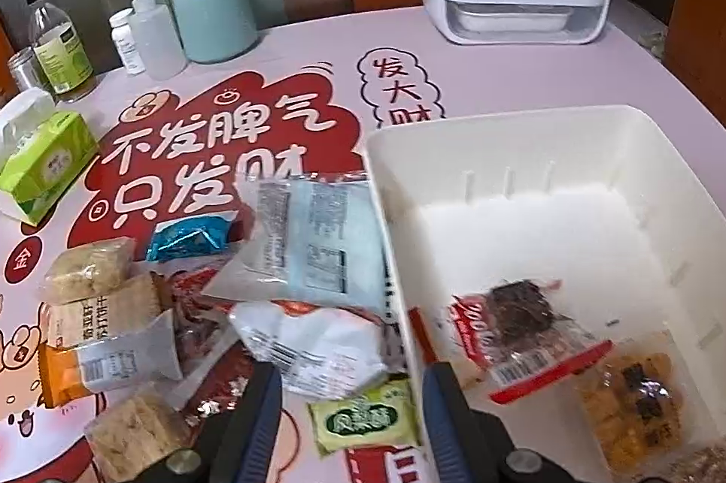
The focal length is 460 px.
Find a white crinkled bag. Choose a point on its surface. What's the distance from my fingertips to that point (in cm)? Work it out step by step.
Where the fingertips would meet: at (355, 381), depth ≈ 12.9 cm
White crinkled bag: at (309, 346), depth ≈ 24.9 cm
Ahead = object depth − fingertip depth = 24.9 − 12.9 = 12.0 cm
Right of the fingertips ≈ -2.4 cm
Down from the fingertips ≈ 1.4 cm
Total distance = √(ahead² + right² + down²) = √(12.0² + (-2.4)² + 1.4²) = 12.3 cm
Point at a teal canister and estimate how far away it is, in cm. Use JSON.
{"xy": [215, 12], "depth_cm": 54.3}
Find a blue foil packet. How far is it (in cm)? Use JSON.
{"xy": [192, 237], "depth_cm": 37.4}
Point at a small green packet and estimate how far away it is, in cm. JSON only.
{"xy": [366, 418], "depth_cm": 27.0}
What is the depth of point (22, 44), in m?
0.591
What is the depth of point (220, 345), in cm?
30.8
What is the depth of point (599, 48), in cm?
54.7
